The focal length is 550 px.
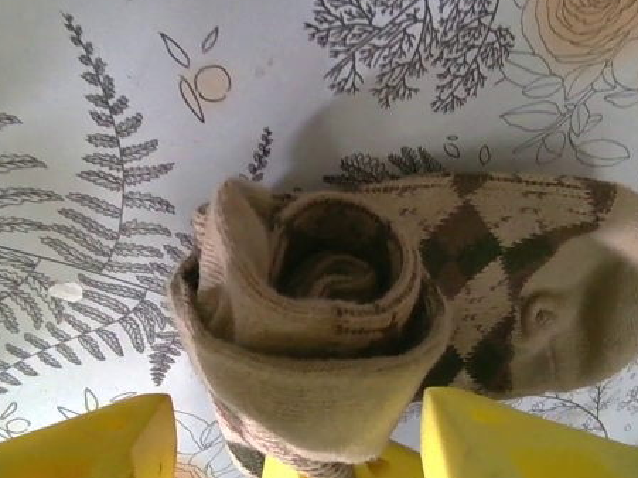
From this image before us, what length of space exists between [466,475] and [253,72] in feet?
0.26

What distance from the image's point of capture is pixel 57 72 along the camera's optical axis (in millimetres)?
95

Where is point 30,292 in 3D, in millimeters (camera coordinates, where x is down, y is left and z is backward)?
(12, 64, -119)

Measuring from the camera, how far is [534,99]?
0.445 ft

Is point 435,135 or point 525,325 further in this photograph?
point 525,325

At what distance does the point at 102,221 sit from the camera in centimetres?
11.5

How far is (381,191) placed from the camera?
130mm

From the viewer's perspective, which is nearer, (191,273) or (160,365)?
(191,273)

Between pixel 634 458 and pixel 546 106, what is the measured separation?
0.305 feet

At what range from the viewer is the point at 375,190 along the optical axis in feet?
0.43

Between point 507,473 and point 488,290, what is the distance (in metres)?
0.09

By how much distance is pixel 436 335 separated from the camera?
0.327 ft

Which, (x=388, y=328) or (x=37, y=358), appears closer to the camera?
(x=388, y=328)

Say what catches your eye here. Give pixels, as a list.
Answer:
- brown-and-tan argyle sock (320, 301)

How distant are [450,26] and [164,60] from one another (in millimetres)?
60

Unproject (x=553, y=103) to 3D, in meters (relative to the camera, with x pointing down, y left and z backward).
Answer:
(-0.034, -0.058, -0.139)

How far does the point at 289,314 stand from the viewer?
0.303ft

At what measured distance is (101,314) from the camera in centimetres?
13.0
